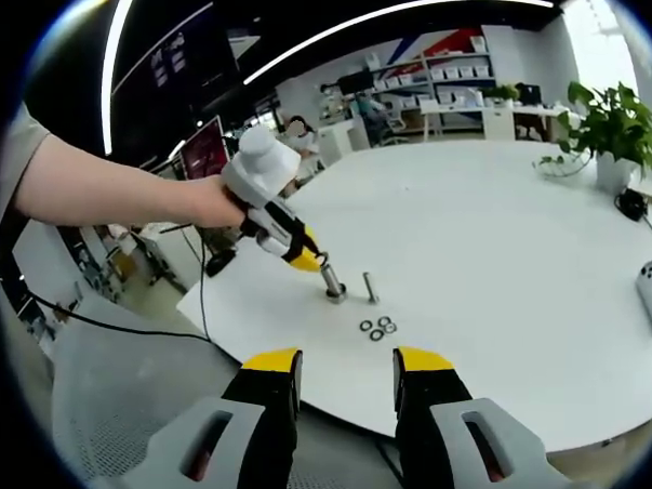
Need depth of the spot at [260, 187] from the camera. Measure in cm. 22.9 cm.
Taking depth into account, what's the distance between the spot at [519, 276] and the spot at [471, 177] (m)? Somewhere around 0.413 m.
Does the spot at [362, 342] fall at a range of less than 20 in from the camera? yes
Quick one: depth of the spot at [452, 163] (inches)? Approximately 26.8 in.
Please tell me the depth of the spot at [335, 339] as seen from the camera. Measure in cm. 30.8 cm from the camera.
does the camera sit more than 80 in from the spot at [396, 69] yes
